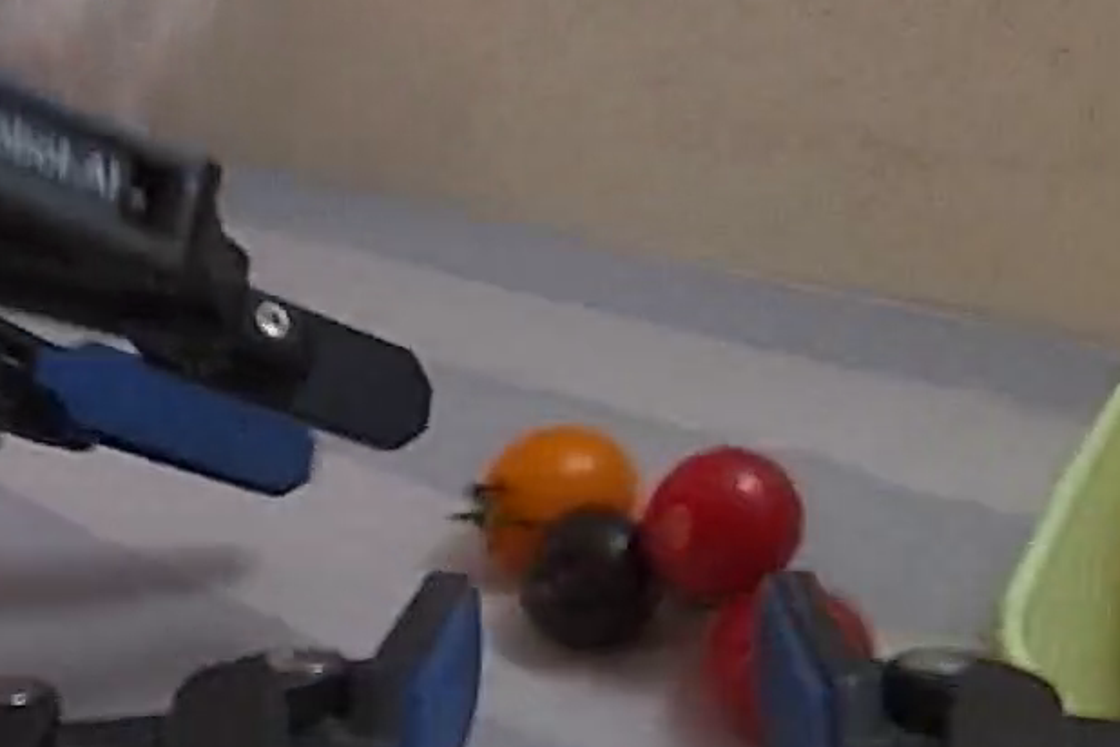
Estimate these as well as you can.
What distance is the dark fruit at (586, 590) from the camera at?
25.0 cm
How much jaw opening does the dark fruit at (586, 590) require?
2.5 cm
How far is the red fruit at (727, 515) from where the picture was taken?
24.1 cm
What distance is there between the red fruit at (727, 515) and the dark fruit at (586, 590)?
3.2 cm
